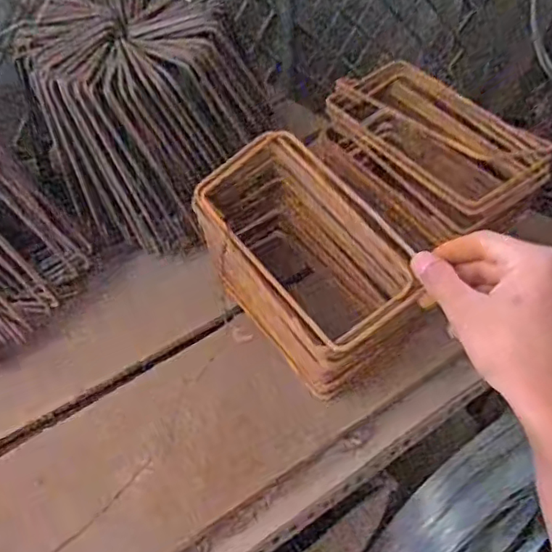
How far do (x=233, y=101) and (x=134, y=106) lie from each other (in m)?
0.11

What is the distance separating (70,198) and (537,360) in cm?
47.5

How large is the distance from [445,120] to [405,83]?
2.27 inches

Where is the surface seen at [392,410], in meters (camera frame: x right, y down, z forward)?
(0.106, 0.124, 0.535)

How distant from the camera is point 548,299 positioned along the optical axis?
0.36 metres

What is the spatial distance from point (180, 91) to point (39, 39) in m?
0.16

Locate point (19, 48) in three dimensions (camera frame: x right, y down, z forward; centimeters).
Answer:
(-25.7, -22.8, 58.5)

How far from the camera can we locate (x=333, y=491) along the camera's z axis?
0.52 meters

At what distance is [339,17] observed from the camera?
126.2 cm

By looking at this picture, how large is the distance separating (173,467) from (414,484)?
0.39 meters

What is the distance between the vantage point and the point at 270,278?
18.14 inches

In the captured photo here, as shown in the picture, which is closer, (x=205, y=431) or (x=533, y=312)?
(x=533, y=312)

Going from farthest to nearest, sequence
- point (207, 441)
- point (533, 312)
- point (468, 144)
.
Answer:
point (468, 144), point (207, 441), point (533, 312)

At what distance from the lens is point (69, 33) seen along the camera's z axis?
23.33 inches

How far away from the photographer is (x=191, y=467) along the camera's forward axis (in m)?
0.50

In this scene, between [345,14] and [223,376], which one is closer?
[223,376]

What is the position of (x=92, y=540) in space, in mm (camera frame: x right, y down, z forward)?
(-148, 213, 454)

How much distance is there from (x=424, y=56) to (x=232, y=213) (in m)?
1.16

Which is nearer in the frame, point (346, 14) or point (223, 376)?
point (223, 376)

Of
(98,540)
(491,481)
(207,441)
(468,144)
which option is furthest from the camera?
(491,481)

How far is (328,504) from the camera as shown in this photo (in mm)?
518

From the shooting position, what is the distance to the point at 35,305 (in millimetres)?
560

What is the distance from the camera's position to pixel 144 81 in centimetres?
55.0
